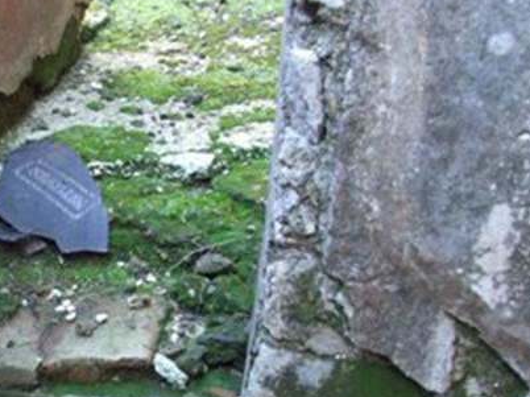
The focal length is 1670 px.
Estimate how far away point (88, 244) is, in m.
3.44
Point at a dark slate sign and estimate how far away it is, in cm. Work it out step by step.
Position in the image: (53, 198)
Opposite edges: (7, 160), (110, 247)
Size in pixels = √((110 − 7)² + (247 − 160)²) = 135 px
True size ≈ 28.3 cm
Distance = focal length × true size / size in pixels = 1670 × 28.3 / 135 = 350.1 cm
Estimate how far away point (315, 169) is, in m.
2.53
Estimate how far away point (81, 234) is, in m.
3.45
